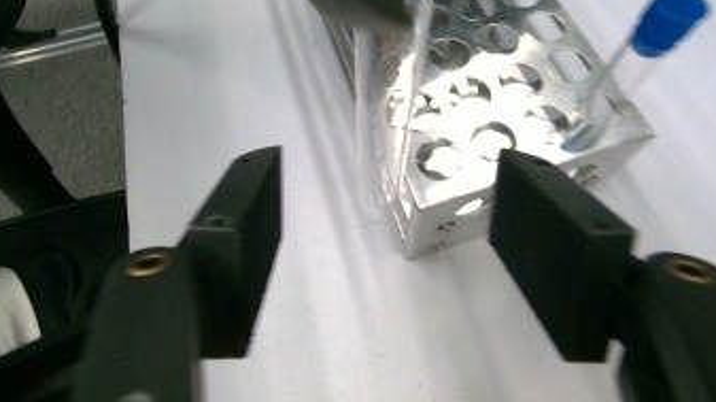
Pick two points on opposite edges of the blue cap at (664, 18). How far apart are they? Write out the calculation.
Real size ≈ 1.5 cm
Endpoints: (651, 5), (684, 38)
Apparent size = √((684 − 651)² + (38 − 5)²) = 47 px
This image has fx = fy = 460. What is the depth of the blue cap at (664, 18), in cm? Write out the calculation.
Distance from the camera = focal length × real size / apparent size = 460 × 1.5 / 47 = 14.7 cm
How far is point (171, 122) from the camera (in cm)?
29.1
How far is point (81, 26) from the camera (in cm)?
124.8
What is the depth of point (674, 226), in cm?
23.7
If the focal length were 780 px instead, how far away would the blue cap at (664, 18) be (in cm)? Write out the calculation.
Distance from the camera = focal length × real size / apparent size = 780 × 1.5 / 47 = 24.9 cm
